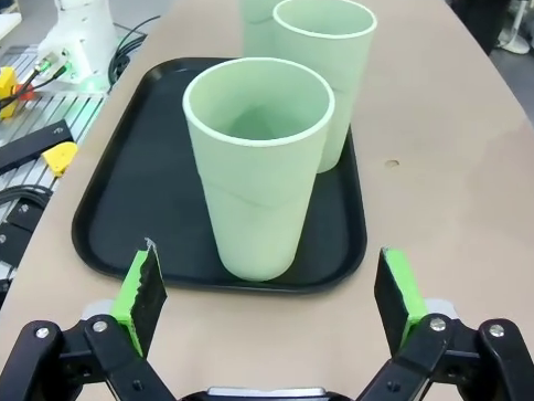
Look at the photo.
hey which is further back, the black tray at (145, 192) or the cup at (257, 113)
the black tray

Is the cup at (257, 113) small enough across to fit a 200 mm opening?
yes

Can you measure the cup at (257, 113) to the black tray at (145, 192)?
Around 0.161 m.

